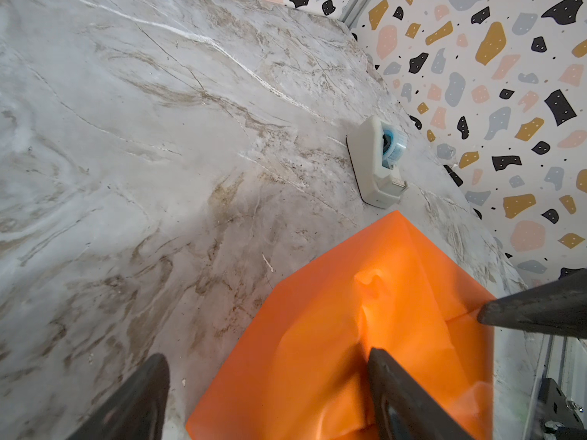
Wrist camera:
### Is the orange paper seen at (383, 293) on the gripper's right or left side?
right

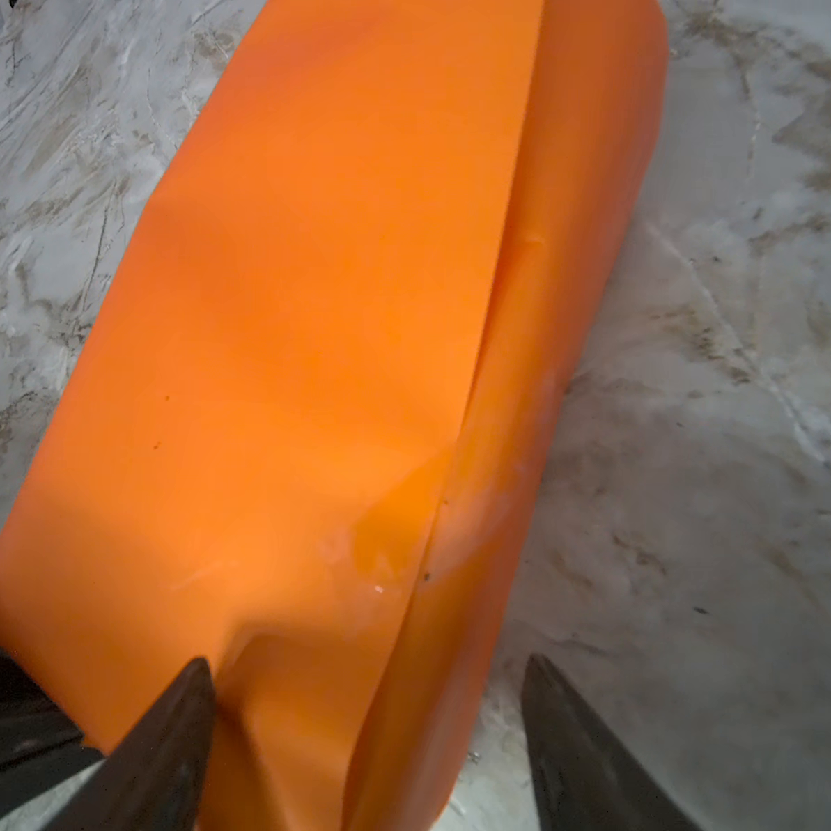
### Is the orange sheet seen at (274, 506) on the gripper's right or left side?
left

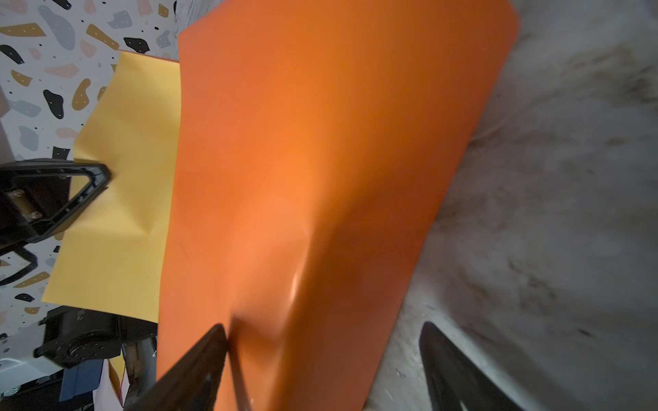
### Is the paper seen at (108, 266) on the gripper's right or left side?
left

